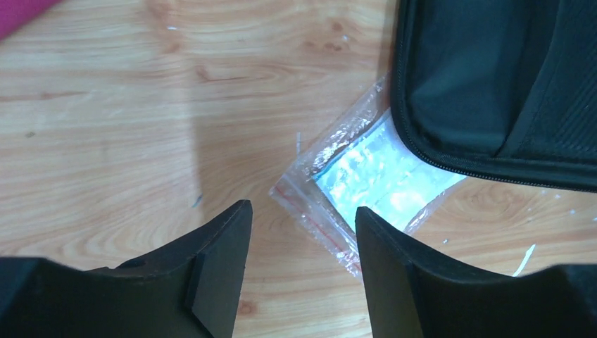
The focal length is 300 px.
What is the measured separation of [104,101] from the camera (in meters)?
0.154

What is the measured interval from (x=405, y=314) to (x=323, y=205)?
11.5 cm

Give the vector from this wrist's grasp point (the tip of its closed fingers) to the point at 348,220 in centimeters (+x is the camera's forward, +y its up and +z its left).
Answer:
(4.2, -1.2, -2.8)

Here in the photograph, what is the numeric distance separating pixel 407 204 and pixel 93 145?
18.5 centimetres

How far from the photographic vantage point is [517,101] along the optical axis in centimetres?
15.7

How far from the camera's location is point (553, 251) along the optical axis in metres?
0.233

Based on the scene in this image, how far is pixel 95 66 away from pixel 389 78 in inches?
6.24

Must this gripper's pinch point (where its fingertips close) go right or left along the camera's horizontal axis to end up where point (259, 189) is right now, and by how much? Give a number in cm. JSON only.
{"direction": "left", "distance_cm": 2.5}

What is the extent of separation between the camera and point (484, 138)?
0.165m

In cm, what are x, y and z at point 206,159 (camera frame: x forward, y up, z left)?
(16.9, 0.7, 5.4)

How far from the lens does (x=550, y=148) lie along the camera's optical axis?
0.159 m

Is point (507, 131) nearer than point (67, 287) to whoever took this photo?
No

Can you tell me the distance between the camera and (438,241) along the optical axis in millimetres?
210

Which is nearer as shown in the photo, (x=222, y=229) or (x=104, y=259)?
(x=222, y=229)

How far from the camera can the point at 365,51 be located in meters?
0.175

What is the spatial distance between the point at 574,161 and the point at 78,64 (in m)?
0.260

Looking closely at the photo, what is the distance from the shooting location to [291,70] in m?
0.169

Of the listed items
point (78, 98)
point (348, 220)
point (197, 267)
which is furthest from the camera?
point (348, 220)

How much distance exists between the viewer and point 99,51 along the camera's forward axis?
0.149 meters

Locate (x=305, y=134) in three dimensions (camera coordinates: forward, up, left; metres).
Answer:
(0.177, 0.022, -0.001)

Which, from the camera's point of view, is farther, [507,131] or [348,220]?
[348,220]

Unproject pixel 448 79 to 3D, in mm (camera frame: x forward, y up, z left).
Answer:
(167, 51, -80)

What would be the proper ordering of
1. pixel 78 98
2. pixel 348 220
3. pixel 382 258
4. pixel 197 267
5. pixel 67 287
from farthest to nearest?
pixel 348 220
pixel 78 98
pixel 382 258
pixel 197 267
pixel 67 287

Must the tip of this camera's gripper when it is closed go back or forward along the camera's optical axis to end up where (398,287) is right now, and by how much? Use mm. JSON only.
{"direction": "back", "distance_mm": 69}

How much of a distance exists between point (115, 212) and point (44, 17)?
9.9cm

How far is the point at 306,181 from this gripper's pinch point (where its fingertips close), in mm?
36

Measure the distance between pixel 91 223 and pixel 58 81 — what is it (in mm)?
74
